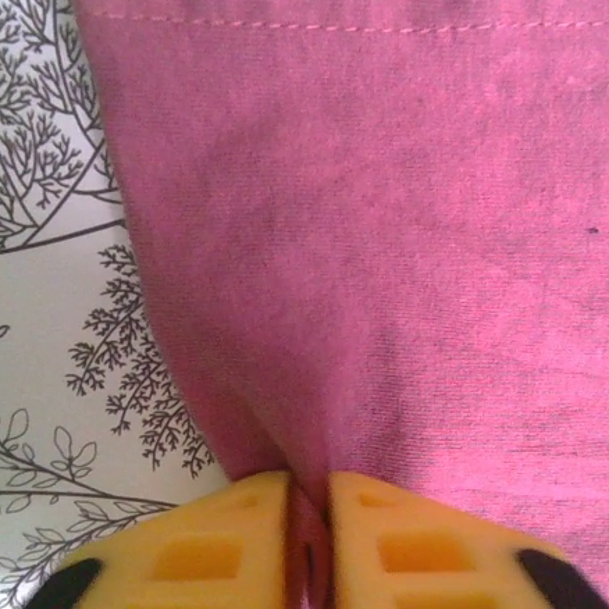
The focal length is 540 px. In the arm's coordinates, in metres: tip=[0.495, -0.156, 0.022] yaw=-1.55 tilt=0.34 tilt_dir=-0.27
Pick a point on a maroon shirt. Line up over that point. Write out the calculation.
Maroon shirt: at (434, 242)
Where the gripper would land: (309, 496)
Offset right in the image ≈ 0.021 m
Offset up in the image ≈ 0.044 m
Image right, in the arm's axes = (cos(yaw), sin(yaw)) = (cos(-1.55), sin(-1.55)) = (0.021, -1.000)
Image up, in the arm's axes = (-sin(yaw), cos(yaw)) = (1.000, 0.021)
Move = offset right × image right + offset up × image up = 0.021 × (0.021, -1.000) + 0.044 × (1.000, 0.021) = (0.044, -0.020) m
Goal = tip + move = (0.495, -0.156) + (0.044, -0.020) = (0.539, -0.176) m
Length of the move = √(0.044² + (-0.020)²) = 0.048 m
Lined up to begin with (within 0.02 m)? 0.048 ≥ 0.02, so no
